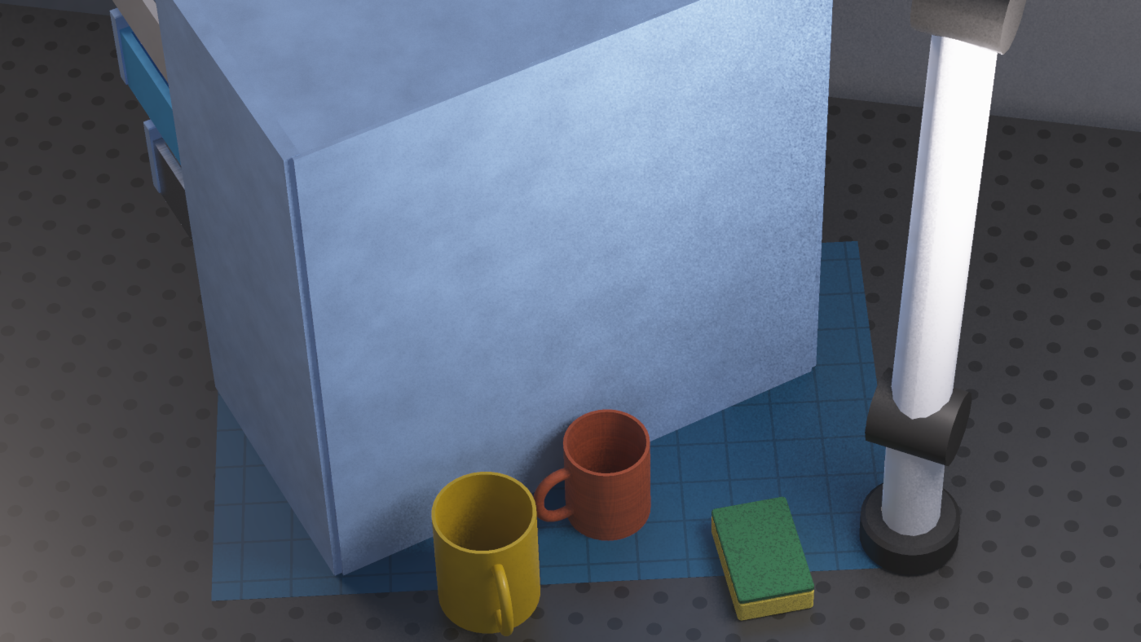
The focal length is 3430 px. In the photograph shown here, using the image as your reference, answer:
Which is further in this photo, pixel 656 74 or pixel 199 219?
pixel 199 219

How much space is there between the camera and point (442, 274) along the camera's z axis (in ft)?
9.01

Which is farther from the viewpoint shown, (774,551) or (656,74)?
(774,551)

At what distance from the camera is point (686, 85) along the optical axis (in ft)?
8.98

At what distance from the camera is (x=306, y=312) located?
2.70m

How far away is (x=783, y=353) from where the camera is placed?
3.05m

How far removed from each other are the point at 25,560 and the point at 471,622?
0.40 m

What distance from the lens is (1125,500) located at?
2986mm

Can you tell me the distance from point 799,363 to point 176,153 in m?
0.59

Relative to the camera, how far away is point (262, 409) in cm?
295.7

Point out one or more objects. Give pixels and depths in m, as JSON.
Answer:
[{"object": "sponge", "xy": [762, 558], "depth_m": 2.915}]

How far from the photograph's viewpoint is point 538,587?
2.92 metres

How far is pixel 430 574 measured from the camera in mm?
2950

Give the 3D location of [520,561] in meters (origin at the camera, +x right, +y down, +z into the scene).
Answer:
(-0.042, 0.200, 2.852)

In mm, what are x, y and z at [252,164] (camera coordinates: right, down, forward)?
(-247, -121, 2662)

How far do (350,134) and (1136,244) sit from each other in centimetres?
91.9

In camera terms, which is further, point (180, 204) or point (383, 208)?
point (180, 204)

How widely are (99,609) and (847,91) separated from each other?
0.96 meters
